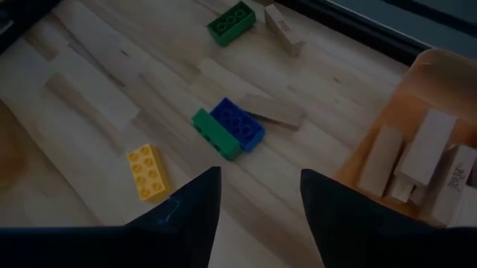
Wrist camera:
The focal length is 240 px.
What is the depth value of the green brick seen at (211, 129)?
276 mm.

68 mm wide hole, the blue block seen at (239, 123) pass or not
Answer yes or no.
Yes.

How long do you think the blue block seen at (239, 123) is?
67 mm.

